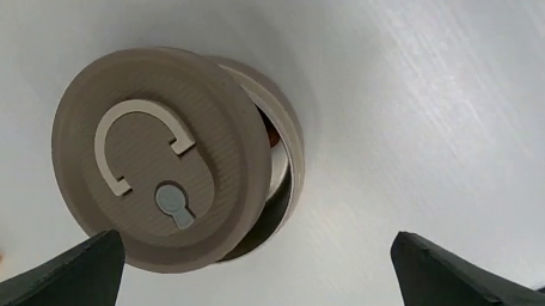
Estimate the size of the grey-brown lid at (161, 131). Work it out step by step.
Actual span ≈ 11.4 cm
Edge pixels: (161, 49), (161, 271)
Span in pixels = 271 - 49 = 222 px
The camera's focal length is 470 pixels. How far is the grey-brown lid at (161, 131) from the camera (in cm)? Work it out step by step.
Distance from the camera = focal length × actual span / span in pixels = 470 × 11.4 / 222 = 24.1 cm
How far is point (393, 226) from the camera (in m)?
0.307
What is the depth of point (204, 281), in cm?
34.1
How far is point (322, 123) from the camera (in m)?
0.287
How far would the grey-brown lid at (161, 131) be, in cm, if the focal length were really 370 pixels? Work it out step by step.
Distance from the camera = focal length × actual span / span in pixels = 370 × 11.4 / 222 = 19.0 cm
